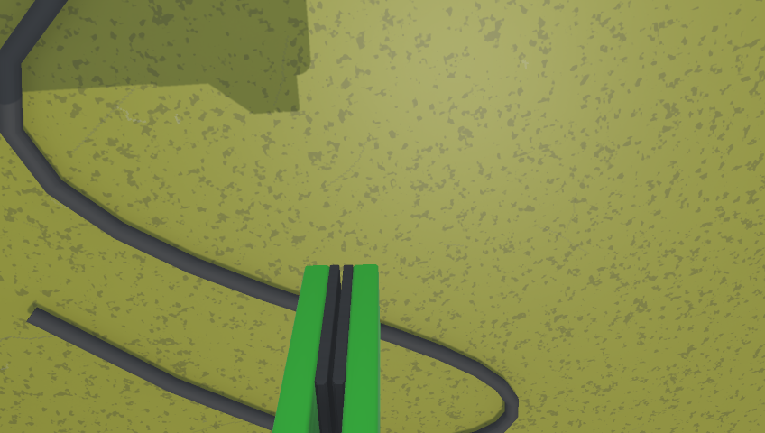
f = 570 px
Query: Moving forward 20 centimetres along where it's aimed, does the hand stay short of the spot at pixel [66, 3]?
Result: no
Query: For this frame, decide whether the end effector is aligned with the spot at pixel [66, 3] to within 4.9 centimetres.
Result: no
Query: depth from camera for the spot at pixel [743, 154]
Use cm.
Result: 22.8
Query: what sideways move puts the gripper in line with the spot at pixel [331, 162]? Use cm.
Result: left: 1.0
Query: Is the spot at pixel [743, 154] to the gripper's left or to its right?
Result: right
